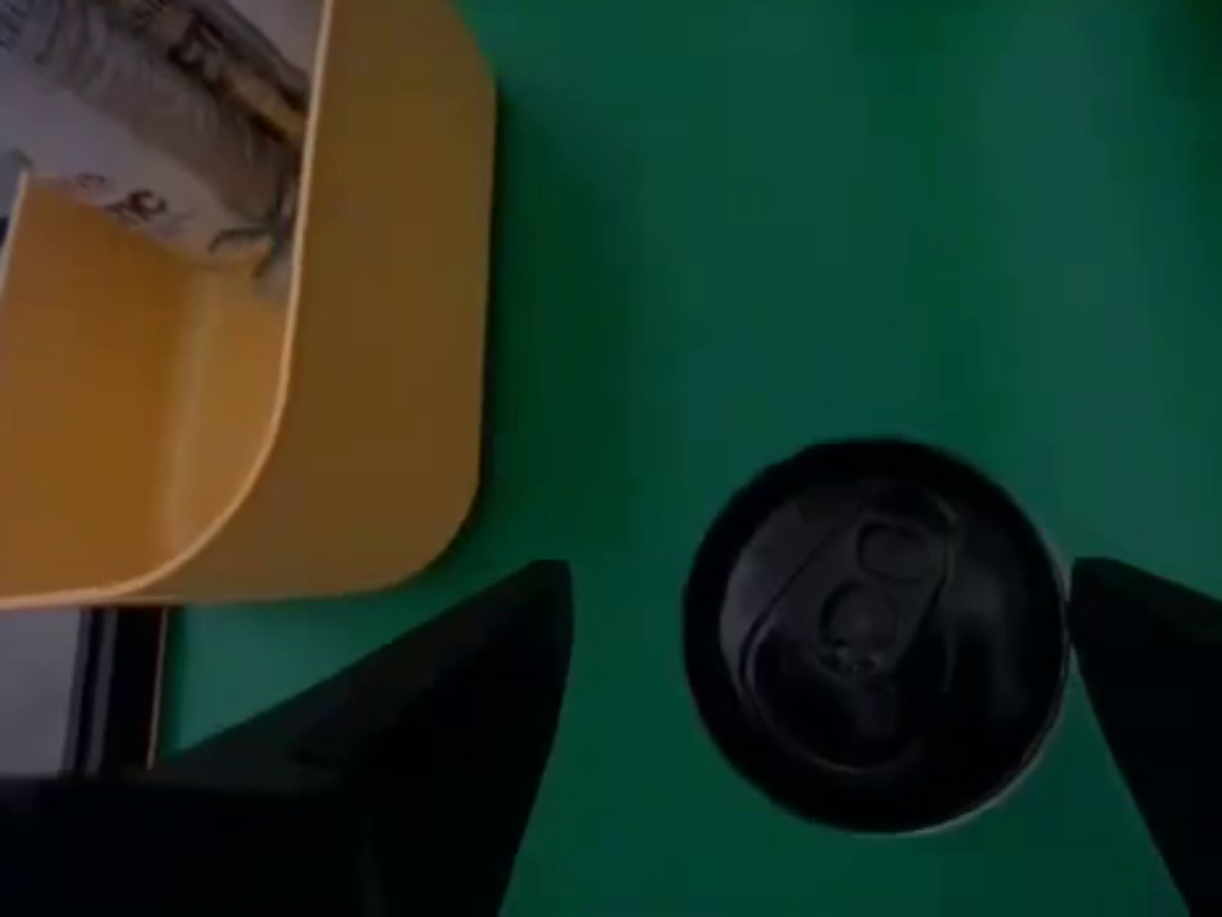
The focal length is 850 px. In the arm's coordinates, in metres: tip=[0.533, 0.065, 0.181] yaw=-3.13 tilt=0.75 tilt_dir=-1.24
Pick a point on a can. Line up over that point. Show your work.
Can: at (24, 64)
Spot straight below the gripper: (921, 694)
Offset right in the image ≈ -0.222 m
Offset up in the image ≈ 0.166 m
Image right, in the arm's axes = (cos(yaw), sin(yaw)) = (cos(-3.13), sin(-3.13)) = (-1.000, -0.012)
Image up, in the arm's axes = (-sin(yaw), cos(yaw)) = (0.012, -1.000)
Move = offset right * image right + offset up * image up = -0.222 * (-1.000, -0.012) + 0.166 * (0.012, -1.000) = (0.224, -0.163) m
Goal = tip + move = (0.533, 0.065) + (0.224, -0.163) = (0.757, -0.098) m
Distance to move = sqrt(0.224^2 + (-0.163)^2) = 0.277 m
Lined up before moving (within 0.02 m)? 0.277 >= 0.02, so no
